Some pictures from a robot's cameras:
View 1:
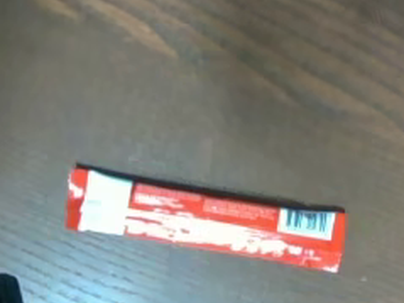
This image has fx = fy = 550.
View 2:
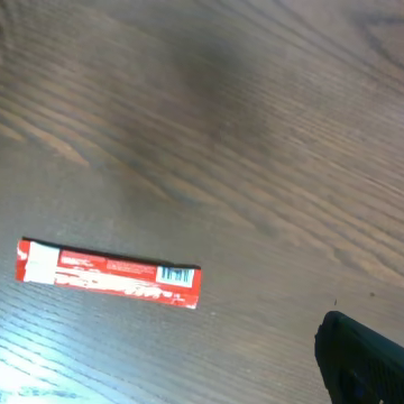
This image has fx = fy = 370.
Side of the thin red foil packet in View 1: right.
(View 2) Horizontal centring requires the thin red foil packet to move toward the right.
